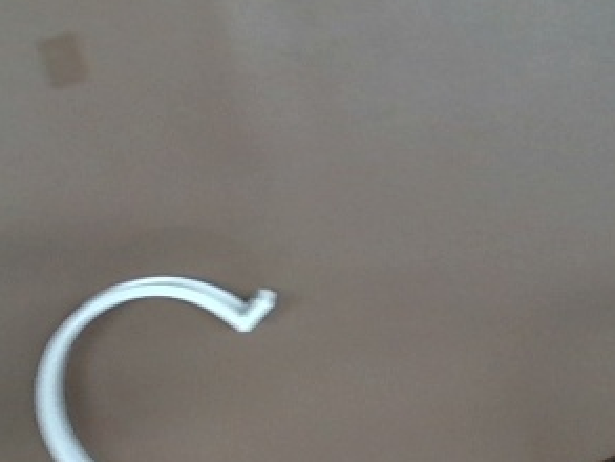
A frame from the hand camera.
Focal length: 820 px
Where along the depth axis is the white C-shaped clip at (53,391), counting from the camera in cm? Tell me briefly.
It's roughly 51.2 cm from the lens.
how far is the white C-shaped clip at (53,391) from the point at (164,305) in real life
Give it in cm. Tell me briefly.
roughly 9.2 cm
How far does the camera sit from the point at (164,305) in cm? Tell me briefly.
Around 52.2 cm.
Quick one: depth of the point at (559,3) in cm? Tell me briefly.
Maybe 51.1 cm.
What is the direct line distance between the point at (586,106) and the point at (372,343) in cm? Tell me briefly.
Best guess: 19.6 cm.
